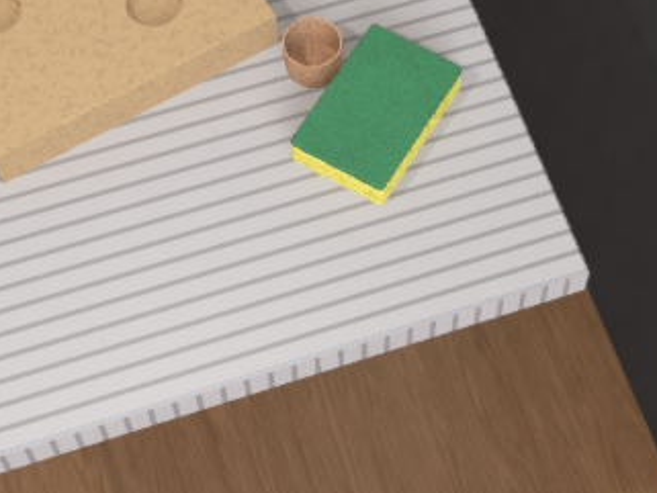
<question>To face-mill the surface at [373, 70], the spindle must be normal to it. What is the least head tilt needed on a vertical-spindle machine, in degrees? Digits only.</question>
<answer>0</answer>
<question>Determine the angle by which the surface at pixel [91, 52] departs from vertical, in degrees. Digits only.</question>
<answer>90</answer>
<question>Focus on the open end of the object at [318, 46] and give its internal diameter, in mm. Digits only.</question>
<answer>38</answer>
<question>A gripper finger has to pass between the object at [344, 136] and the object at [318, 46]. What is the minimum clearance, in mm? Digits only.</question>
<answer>5</answer>
